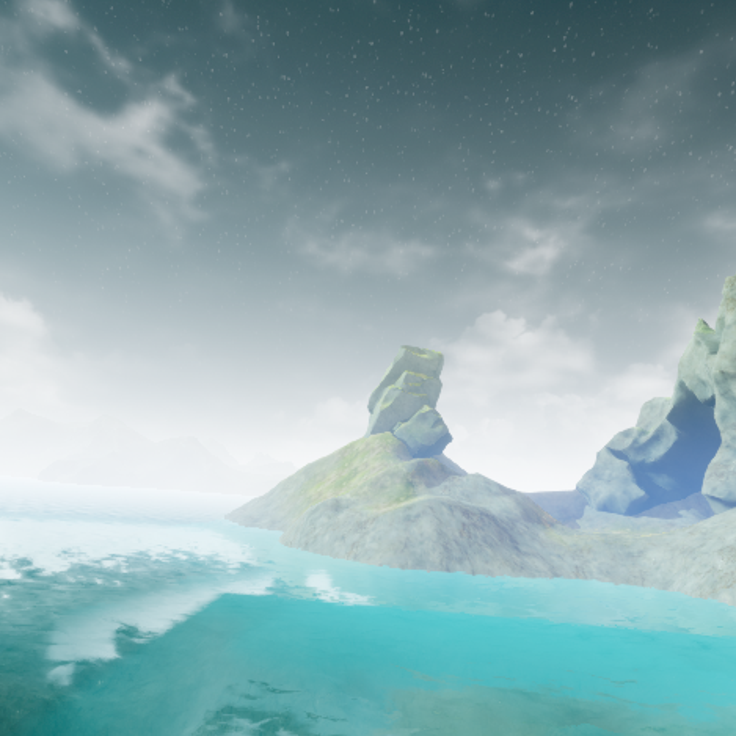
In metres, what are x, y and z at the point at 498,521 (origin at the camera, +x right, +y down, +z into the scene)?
(9.66, 11.80, 38.71)

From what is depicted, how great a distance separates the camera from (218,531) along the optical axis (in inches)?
2178

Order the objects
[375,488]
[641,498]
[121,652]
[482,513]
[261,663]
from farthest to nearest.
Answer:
[641,498] > [375,488] > [482,513] > [121,652] > [261,663]

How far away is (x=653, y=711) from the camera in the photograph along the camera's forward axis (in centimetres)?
2193

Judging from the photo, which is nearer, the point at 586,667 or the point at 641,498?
the point at 586,667

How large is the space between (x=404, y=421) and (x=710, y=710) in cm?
4721

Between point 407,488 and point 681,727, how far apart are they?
79.5 ft

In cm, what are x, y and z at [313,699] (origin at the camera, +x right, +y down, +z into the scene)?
(-256, 1507, 2227)

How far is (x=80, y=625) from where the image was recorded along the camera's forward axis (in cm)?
2981

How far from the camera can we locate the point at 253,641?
1018 inches

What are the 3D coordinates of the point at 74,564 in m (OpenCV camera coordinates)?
(-32.14, 21.60, 51.85)

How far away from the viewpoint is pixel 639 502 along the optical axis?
189 ft

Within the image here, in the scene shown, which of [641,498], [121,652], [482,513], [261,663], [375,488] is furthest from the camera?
[641,498]

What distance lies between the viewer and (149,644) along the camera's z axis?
99.3ft

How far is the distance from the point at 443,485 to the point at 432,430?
19677mm

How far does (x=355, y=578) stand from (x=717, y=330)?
1803 inches

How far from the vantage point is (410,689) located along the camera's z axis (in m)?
24.0

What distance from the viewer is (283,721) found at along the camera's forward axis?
21.8 meters

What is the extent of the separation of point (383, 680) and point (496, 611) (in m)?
7.57

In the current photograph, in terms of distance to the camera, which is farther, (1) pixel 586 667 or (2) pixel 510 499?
(2) pixel 510 499

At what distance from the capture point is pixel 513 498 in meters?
44.0

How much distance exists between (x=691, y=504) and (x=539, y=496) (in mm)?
15855

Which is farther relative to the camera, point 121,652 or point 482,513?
point 482,513
